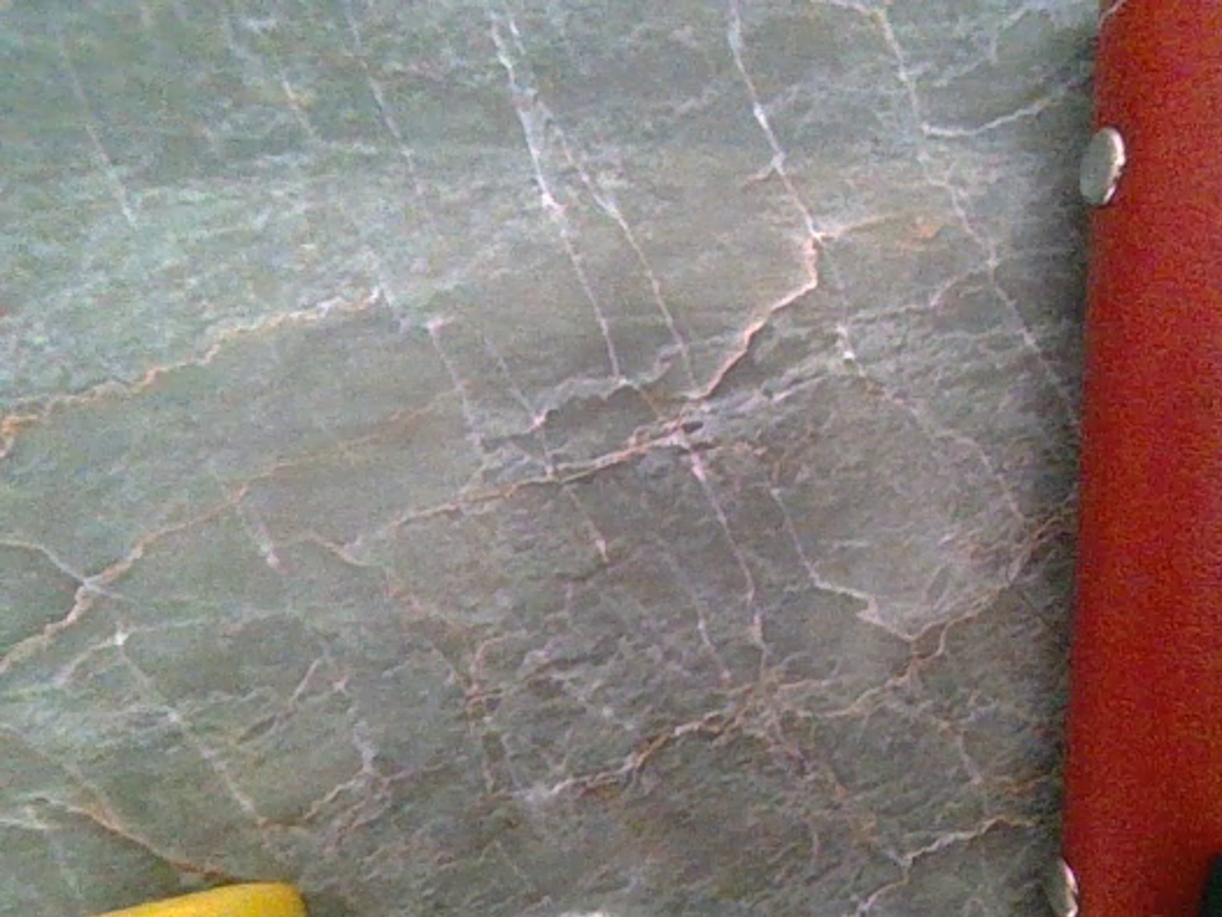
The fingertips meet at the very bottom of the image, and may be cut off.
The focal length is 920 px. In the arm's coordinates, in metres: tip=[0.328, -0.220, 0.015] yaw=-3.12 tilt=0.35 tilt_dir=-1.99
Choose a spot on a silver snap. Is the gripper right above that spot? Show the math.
Silver snap: at (1104, 157)
Where the gripper would land: (738, 877)
Gap right in the picture ≈ 0.033 m
Gap up in the picture ≈ 0.071 m
Picture right, in the arm's axes = (cos(yaw), sin(yaw)) = (cos(-3.12), sin(-3.12)) = (-1.000, -0.022)
Picture up, in the arm's axes = (-sin(yaw), cos(yaw)) = (0.022, -1.000)
Move = gap right * picture right + gap up * picture up = 0.033 * (-1.000, -0.022) + 0.071 * (0.022, -1.000) = (-0.031, -0.072) m
New position = tip + move = (0.328, -0.220) + (-0.031, -0.072) = (0.297, -0.292) m
Distance to move = sqrt((-0.031)^2 + (-0.072)^2) = 0.078 m
Lined up (within 0.02 m)? 0.078 >= 0.02, so no
